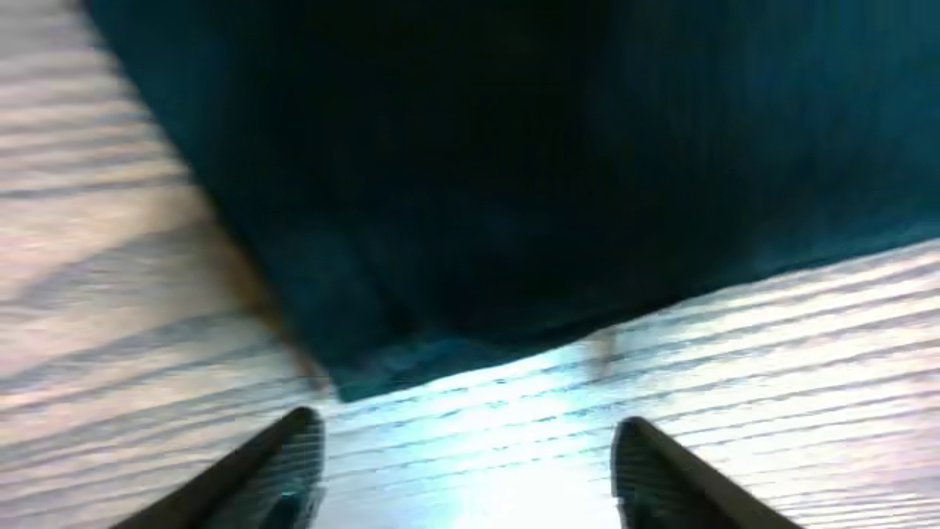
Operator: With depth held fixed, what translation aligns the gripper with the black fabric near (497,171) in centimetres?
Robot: 0 centimetres right and 5 centimetres up
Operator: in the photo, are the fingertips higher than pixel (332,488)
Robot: Yes
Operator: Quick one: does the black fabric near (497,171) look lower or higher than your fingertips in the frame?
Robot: Higher
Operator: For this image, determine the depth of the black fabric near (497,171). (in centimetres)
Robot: Approx. 8 centimetres
